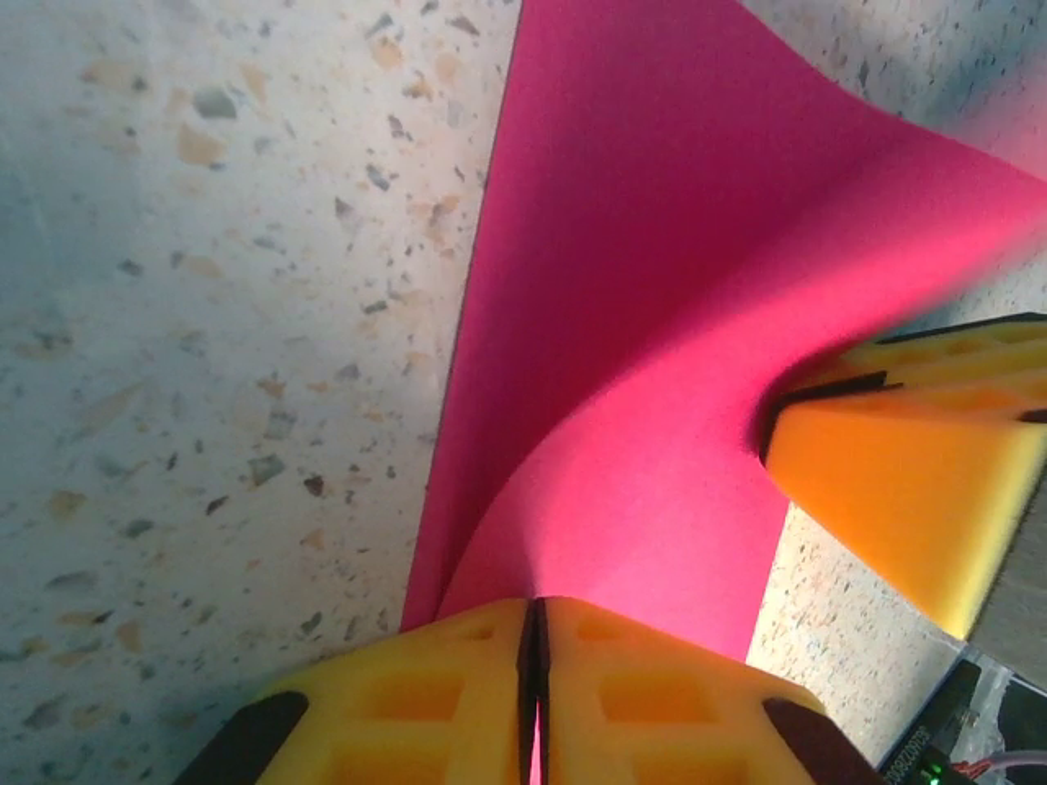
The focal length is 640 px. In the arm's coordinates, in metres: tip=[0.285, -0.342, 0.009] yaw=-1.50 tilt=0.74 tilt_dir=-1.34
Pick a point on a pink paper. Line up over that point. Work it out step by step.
Pink paper: at (704, 219)
Spot straight below the gripper: (527, 622)
Gap right in the image ≈ 0.033 m
Gap up in the image ≈ 0.056 m
Image right, in the arm's axes = (cos(yaw), sin(yaw)) = (cos(-1.50), sin(-1.50)) = (0.071, -0.997)
Image up, in the arm's axes = (-sin(yaw), cos(yaw)) = (0.997, 0.071)
Move = gap right × image right + gap up × image up = 0.033 × (0.071, -0.997) + 0.056 × (0.997, 0.071) = (0.058, -0.029) m
Target = tip + move = (0.285, -0.342) + (0.058, -0.029) = (0.343, -0.371) m
Distance to move = √(0.058² + (-0.029)²) = 0.065 m
Lined up to begin with (within 0.02 m)? 0.065 ≥ 0.02, so no
